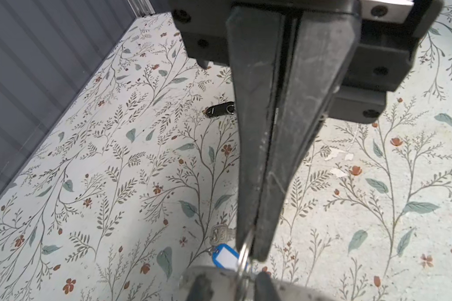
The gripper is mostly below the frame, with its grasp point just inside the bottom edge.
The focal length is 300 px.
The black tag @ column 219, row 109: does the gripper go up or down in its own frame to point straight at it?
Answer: down
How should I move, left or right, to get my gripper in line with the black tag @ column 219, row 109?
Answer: left
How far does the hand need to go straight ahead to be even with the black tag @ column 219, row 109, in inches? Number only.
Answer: 14.2
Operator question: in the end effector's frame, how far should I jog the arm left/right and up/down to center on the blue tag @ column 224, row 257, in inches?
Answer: 0.1 left; 6.8 down
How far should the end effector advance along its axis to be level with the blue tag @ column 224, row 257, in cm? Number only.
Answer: 15.8
